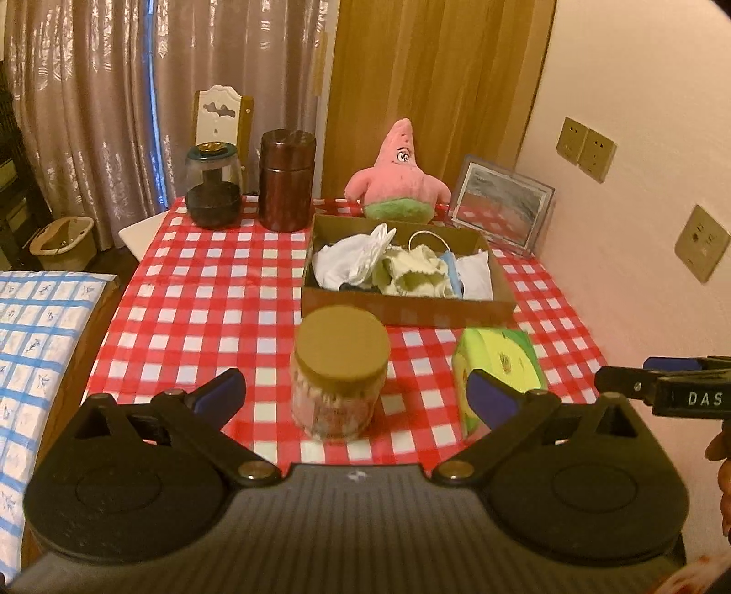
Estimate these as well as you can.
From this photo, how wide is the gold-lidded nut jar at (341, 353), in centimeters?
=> 8.5 cm
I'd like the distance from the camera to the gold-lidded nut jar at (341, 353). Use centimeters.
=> 28.8 cm
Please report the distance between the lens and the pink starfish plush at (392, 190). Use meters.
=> 0.612 m
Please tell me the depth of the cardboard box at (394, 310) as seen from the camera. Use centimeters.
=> 46.5 cm
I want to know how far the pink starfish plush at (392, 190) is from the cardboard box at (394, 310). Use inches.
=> 10.2 in
